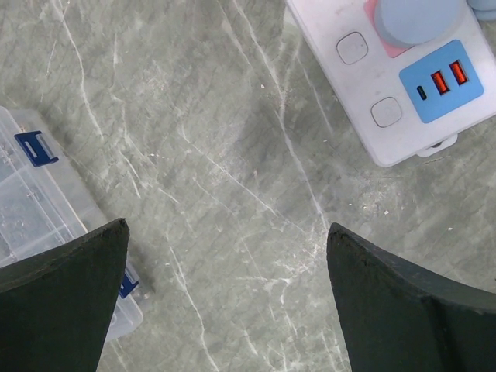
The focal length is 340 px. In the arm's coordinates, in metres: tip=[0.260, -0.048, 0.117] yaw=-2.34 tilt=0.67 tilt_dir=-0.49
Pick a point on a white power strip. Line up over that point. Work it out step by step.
White power strip: pixel (361, 70)
Spot straight below the gripper: (264, 177)
Error right in the image ≈ 0.059 m
Error up in the image ≈ 0.073 m
Image right, in the arm's axes = (cos(yaw), sin(yaw)) = (cos(-2.34), sin(-2.34)) = (-0.696, -0.718)
Image up, in the arm's axes = (-sin(yaw), cos(yaw)) = (0.718, -0.696)
Move = error right × image right + error up × image up = 0.059 × (-0.696, -0.718) + 0.073 × (0.718, -0.696) = (0.011, -0.093) m
Target = tip + move = (0.260, -0.048) + (0.011, -0.093) = (0.271, -0.141) m
Length of the move = √(0.011² + (-0.093)²) = 0.094 m
Lined up before the move (within 0.02 m)? 0.094 ≥ 0.02, so no
